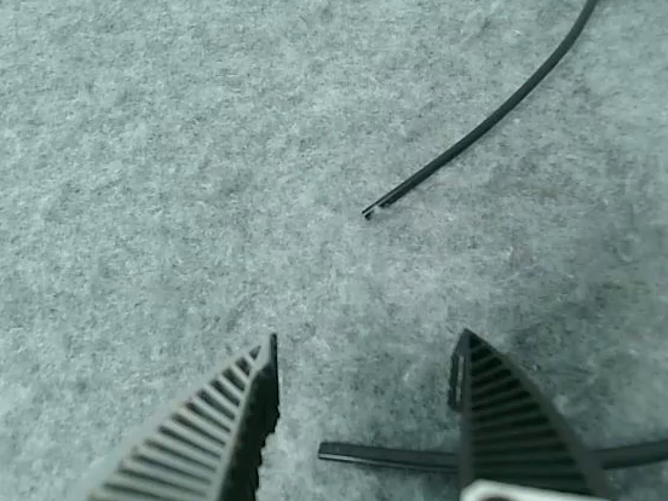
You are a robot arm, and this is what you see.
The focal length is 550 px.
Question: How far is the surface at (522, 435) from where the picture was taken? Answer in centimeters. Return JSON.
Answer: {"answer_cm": 9.5}

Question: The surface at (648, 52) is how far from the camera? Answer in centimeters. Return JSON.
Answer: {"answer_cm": 20.2}

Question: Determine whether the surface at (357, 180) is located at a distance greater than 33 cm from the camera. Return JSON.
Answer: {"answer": false}

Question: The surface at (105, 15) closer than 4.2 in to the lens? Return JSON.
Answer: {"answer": false}

